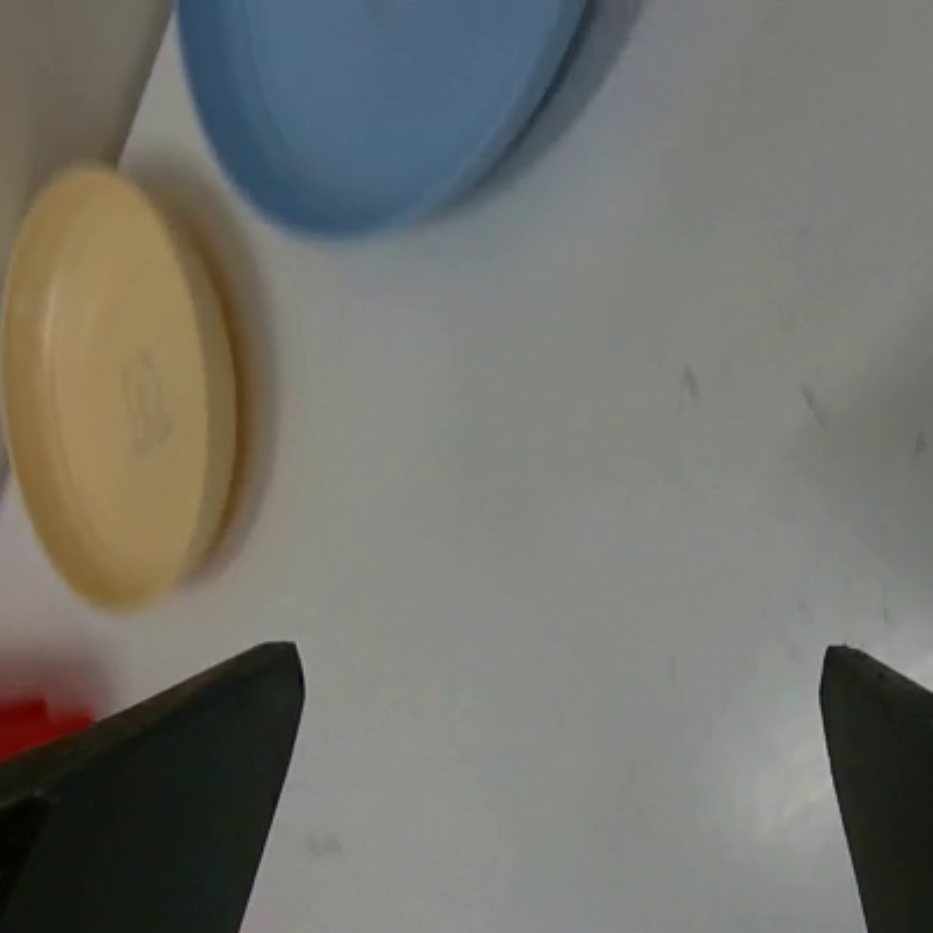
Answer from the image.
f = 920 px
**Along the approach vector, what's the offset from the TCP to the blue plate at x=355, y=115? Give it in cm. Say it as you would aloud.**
Twenty-five centimetres

